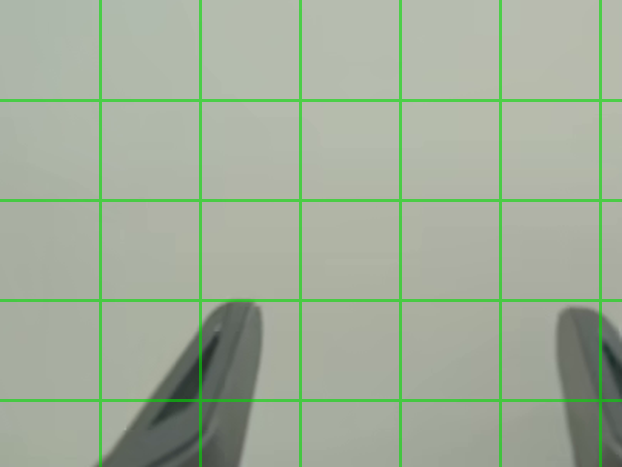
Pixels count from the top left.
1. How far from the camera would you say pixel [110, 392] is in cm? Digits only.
77.2
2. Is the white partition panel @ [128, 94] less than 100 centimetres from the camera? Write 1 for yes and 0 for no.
1
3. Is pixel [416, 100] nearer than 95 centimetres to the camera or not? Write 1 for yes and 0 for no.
1
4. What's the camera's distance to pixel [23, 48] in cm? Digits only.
65.6
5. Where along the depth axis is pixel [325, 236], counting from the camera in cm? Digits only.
67.8
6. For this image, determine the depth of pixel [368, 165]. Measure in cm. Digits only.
64.9
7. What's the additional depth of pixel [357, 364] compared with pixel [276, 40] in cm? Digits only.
9.9
